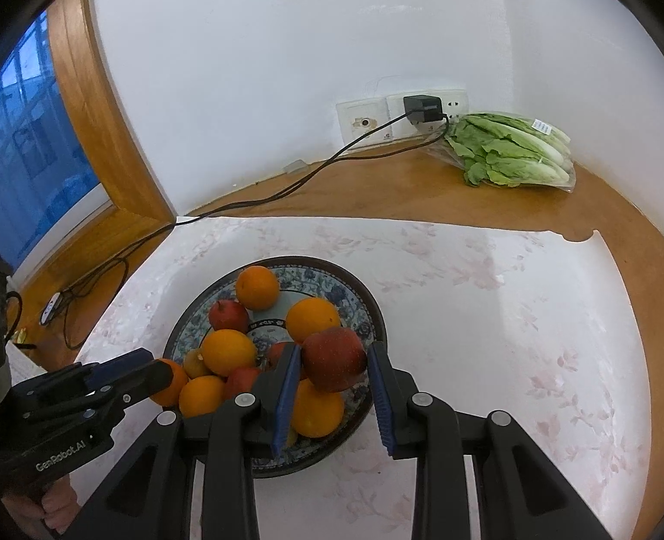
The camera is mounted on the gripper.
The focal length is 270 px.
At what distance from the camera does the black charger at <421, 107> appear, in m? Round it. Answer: about 0.34 metres
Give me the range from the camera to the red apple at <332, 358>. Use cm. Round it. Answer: about 11 centimetres
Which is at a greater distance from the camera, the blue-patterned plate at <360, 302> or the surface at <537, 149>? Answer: the surface at <537, 149>
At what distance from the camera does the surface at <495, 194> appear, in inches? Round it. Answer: about 11 inches
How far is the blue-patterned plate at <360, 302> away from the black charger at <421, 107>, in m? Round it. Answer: about 0.33 metres
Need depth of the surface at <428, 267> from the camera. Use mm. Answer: about 213 millimetres
